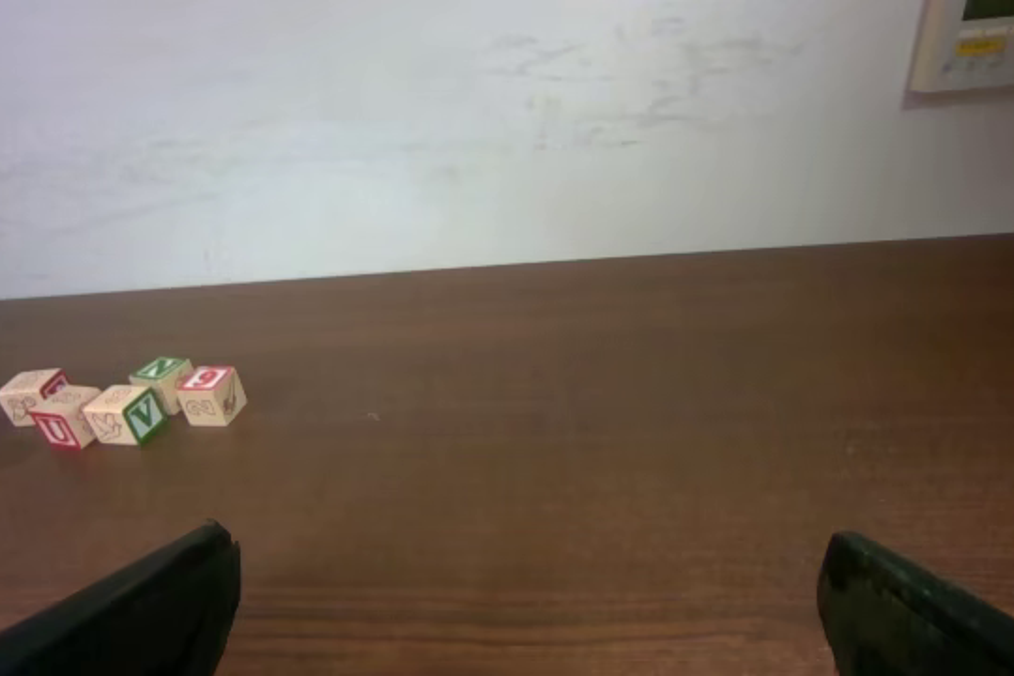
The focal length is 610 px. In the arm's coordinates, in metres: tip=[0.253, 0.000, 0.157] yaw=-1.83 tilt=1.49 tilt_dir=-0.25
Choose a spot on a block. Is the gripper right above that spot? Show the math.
Block: pixel (213, 395)
Spot straight below the gripper: below the image
Error right in the image ≈ -0.229 m
Error up in the image ≈ 0.272 m
Image right, in the arm's axes = (cos(yaw), sin(yaw)) = (cos(-1.83), sin(-1.83)) = (-0.256, -0.967)
Image up, in the arm's axes = (-sin(yaw), cos(yaw)) = (0.967, -0.256)
Move = error right × image right + error up × image up = -0.229 × (-0.256, -0.967) + 0.272 × (0.967, -0.256) = (0.322, 0.152) m
Target = tip + move = (0.253, 0.000) + (0.322, 0.152) = (0.575, 0.152) m
Length of the move = √(0.322² + 0.152²) = 0.356 m
Lined up (within 0.02 m)? 0.356 ≥ 0.02, so no
